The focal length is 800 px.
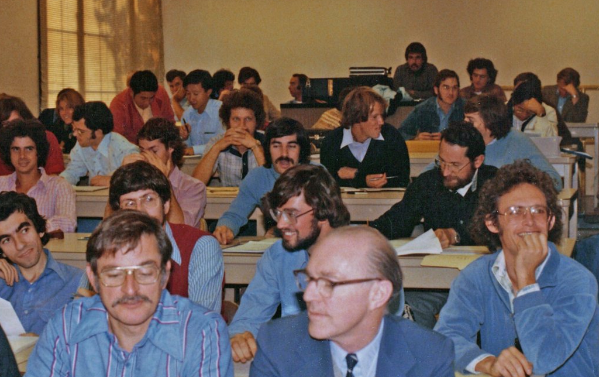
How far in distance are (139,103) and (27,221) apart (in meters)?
4.12

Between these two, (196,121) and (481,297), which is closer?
(481,297)

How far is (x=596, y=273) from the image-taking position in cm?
412

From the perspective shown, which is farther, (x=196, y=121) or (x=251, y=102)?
(x=196, y=121)

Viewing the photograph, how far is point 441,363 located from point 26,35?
8350mm

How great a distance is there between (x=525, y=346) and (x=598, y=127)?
21.9ft

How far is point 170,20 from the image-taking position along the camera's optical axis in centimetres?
1228

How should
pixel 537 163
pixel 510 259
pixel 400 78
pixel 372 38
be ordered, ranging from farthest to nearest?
pixel 372 38
pixel 400 78
pixel 537 163
pixel 510 259

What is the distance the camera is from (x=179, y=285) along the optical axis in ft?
9.08

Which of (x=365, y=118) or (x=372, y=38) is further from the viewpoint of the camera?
(x=372, y=38)

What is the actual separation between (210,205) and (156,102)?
3725mm

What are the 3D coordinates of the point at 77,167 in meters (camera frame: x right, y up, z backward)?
(-1.54, 0.15, -5.62)

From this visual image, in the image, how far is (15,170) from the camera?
178 inches

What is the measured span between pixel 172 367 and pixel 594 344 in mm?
1113

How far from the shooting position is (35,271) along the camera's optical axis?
301 cm

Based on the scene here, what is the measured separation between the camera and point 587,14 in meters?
10.6

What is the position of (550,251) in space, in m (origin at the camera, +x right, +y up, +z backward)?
(0.70, -0.18, -2.22)

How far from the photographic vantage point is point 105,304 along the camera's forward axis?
1860mm

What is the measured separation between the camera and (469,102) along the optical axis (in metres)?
4.75

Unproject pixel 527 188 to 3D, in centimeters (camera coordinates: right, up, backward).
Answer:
(68, 0, -239)

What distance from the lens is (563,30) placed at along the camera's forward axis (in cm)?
1068

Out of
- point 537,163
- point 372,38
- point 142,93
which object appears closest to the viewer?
point 537,163

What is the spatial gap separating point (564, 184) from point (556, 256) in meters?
3.62
